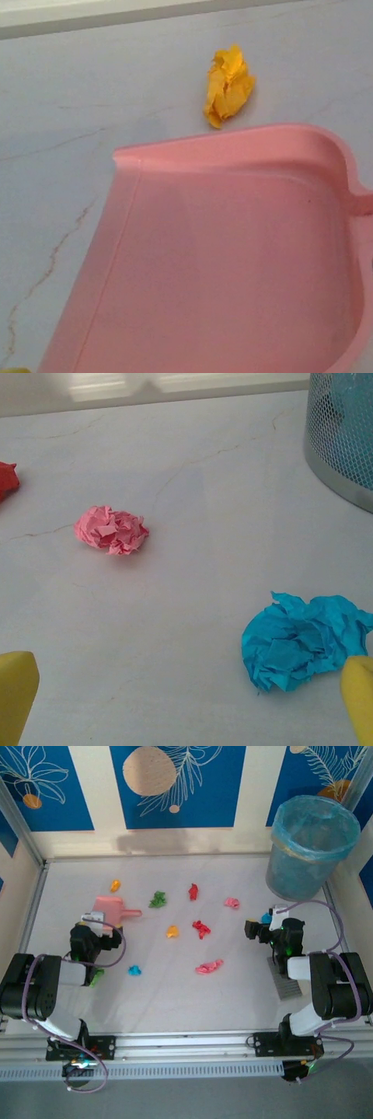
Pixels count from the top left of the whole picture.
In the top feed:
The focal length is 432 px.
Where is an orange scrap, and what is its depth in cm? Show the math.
Pixel: (227, 85)
Opposite edges: (227, 119), (234, 45)
Size in pixels = sqrt((234 - 227)^2 + (119 - 45)^2) = 74 px
Physical size ≈ 4.8 cm
Depth = focal length * physical size / size in pixels = 432 * 4.8 / 74 = 28.0 cm
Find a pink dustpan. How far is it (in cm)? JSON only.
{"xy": [224, 274], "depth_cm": 19.0}
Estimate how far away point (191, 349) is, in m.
0.167
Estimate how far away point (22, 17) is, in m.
0.389
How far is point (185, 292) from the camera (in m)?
0.185
